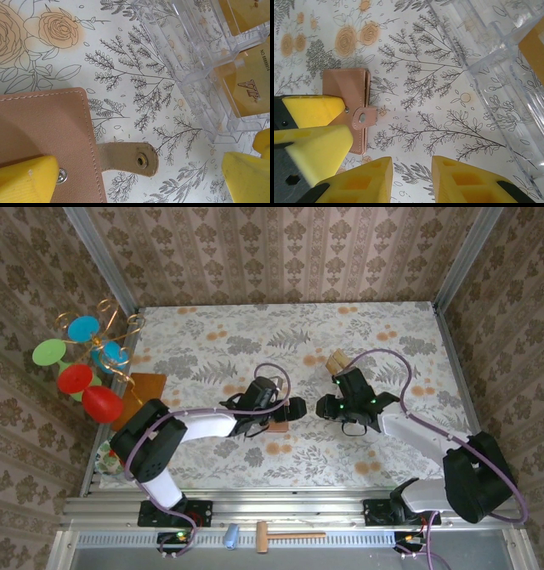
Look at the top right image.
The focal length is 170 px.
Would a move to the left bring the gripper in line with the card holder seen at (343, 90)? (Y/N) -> Y.
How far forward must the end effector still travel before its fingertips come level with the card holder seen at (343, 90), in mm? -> 124 millimetres.
